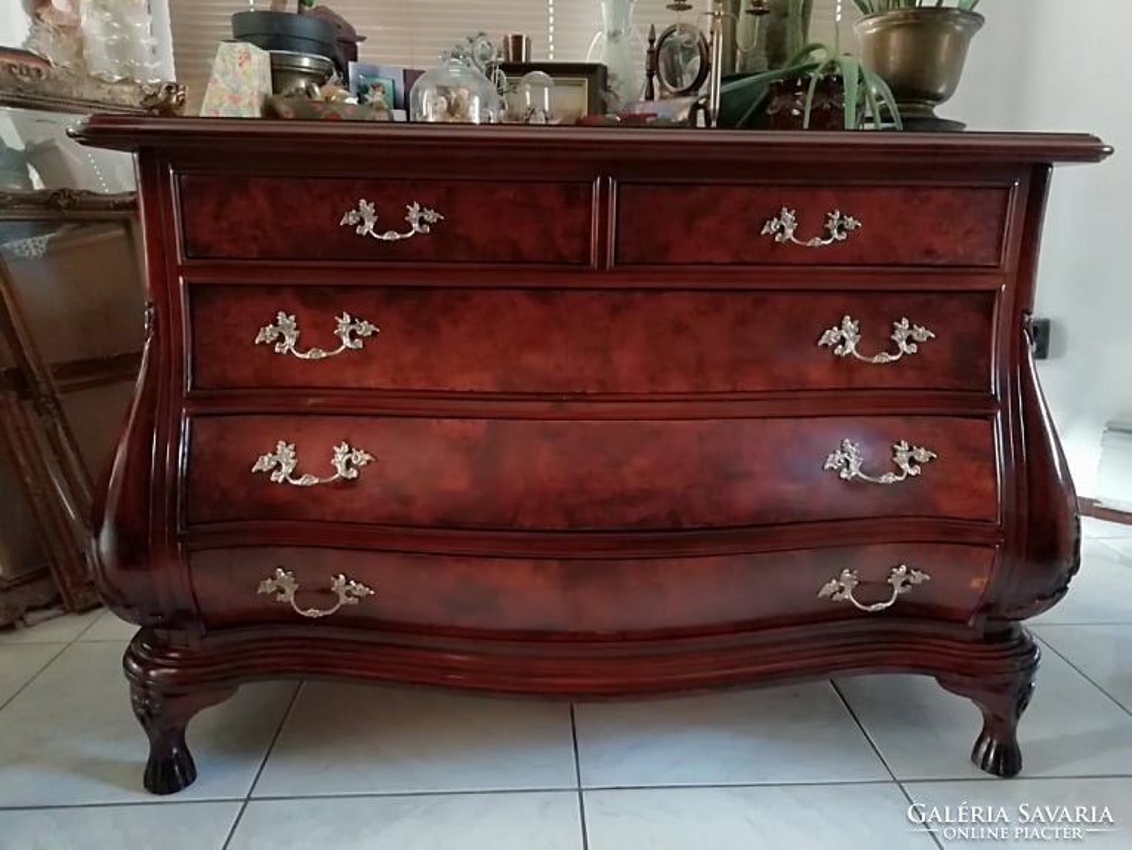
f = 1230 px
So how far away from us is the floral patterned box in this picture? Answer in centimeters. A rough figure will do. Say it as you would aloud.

One hundred seventy-two centimetres.

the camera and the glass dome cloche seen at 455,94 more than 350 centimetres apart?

No.

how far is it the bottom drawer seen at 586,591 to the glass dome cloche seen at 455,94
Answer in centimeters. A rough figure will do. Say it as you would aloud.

Seventy-one centimetres.

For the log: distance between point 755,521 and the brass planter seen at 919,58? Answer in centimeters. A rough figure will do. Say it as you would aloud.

Seventy-one centimetres.

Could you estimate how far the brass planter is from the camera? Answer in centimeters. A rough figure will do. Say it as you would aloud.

One hundred seventy-four centimetres.

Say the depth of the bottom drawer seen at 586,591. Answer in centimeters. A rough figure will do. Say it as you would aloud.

One hundred sixty-two centimetres.

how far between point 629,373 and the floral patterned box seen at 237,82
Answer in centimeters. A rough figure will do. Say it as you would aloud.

Sixty-nine centimetres.

